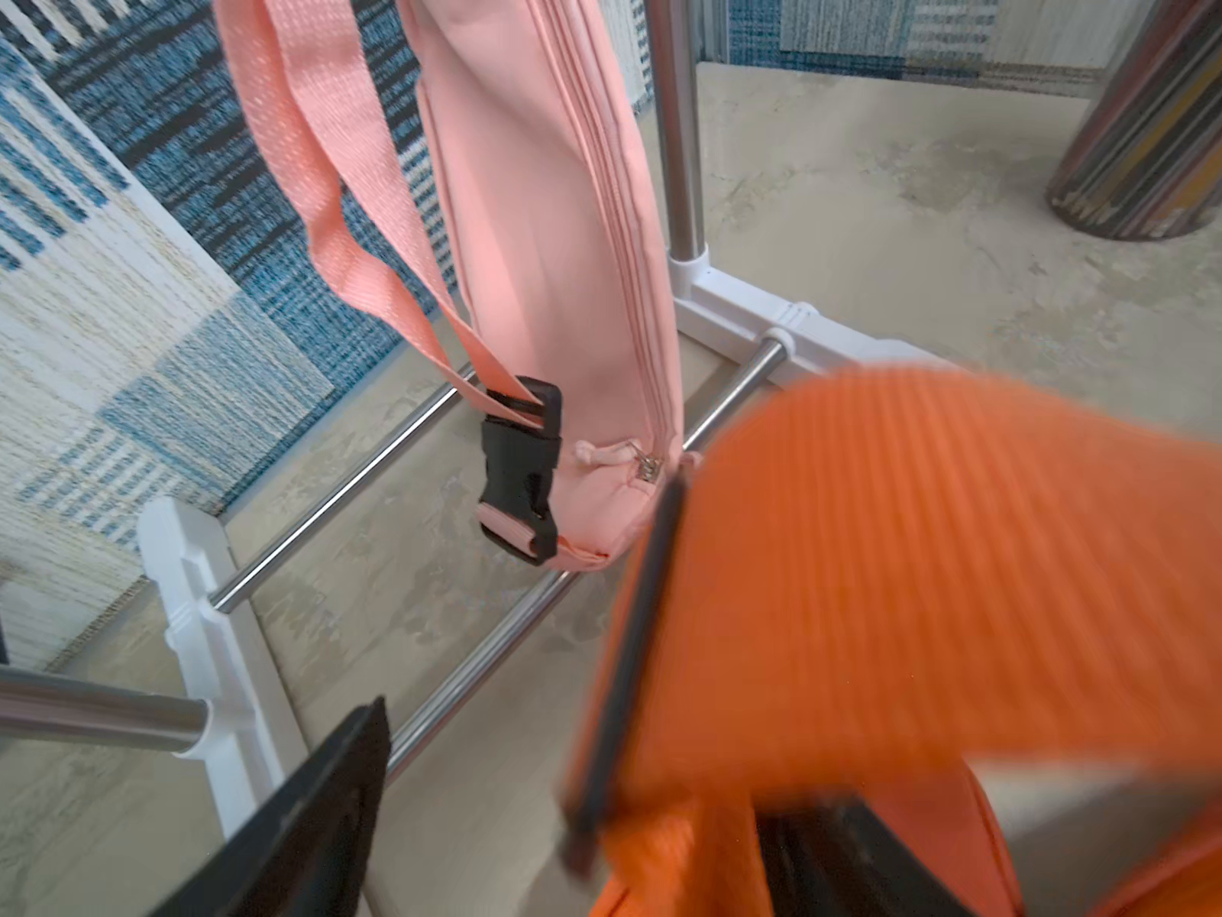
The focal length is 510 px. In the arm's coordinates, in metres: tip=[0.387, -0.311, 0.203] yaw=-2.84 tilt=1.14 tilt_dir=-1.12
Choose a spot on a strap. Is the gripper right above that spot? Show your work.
Strap: pixel (302, 78)
Where the gripper would land: (689, 809)
Gap right in the image ≈ -0.054 m
Gap up in the image ≈ 0.140 m
Image right, in the arm's axes = (cos(yaw), sin(yaw)) = (cos(-2.84), sin(-2.84)) = (-0.955, -0.297)
Image up, in the arm's axes = (-sin(yaw), cos(yaw)) = (0.297, -0.955)
Move = gap right × image right + gap up × image up = -0.054 × (-0.955, -0.297) + 0.140 × (0.297, -0.955) = (0.093, -0.118) m
New position = tip + move = (0.387, -0.311) + (0.093, -0.118) = (0.480, -0.429) m
Distance to move = √(0.093² + (-0.118)²) = 0.150 m
Lined up (within 0.02 m)? 0.150 ≥ 0.02, so no
